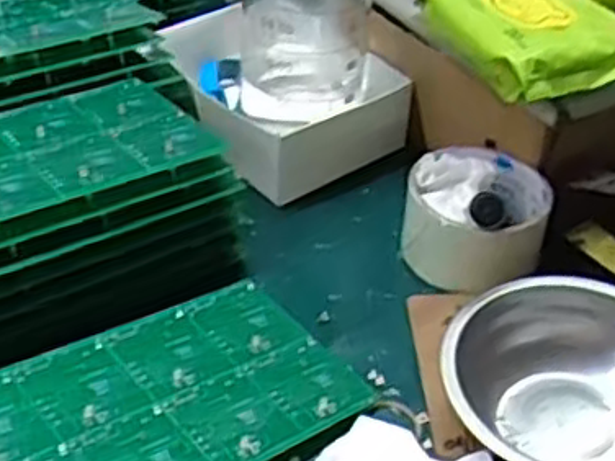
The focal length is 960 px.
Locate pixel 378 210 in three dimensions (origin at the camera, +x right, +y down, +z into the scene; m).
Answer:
(0.045, -0.013, 0.603)

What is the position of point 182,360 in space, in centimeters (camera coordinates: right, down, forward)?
(-6.0, 6.3, 47.4)

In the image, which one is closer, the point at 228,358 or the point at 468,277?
the point at 228,358

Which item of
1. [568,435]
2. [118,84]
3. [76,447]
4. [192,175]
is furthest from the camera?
[118,84]

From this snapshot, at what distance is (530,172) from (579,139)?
0.041 meters

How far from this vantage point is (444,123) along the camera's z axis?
634mm

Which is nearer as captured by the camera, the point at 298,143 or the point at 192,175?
the point at 192,175

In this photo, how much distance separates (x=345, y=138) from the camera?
0.616 metres

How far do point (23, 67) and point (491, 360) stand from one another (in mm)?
309

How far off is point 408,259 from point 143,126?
169 mm

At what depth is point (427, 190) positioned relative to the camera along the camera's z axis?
0.554m

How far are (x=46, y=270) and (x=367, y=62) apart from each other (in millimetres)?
265

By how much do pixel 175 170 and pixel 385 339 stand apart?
14.1 cm

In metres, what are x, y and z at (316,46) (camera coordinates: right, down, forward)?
(0.006, -0.126, 0.659)

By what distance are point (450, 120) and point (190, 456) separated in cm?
30.3

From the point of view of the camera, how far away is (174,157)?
506 mm

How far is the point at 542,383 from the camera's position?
475 mm

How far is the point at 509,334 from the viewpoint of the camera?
47.4cm

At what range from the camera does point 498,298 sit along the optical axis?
0.473 m

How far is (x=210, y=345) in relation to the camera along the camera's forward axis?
485 millimetres

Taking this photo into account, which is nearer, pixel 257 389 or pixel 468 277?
pixel 257 389

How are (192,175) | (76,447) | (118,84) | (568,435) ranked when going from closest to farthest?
1. (76,447)
2. (568,435)
3. (192,175)
4. (118,84)

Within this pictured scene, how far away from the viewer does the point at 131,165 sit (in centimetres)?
49.5
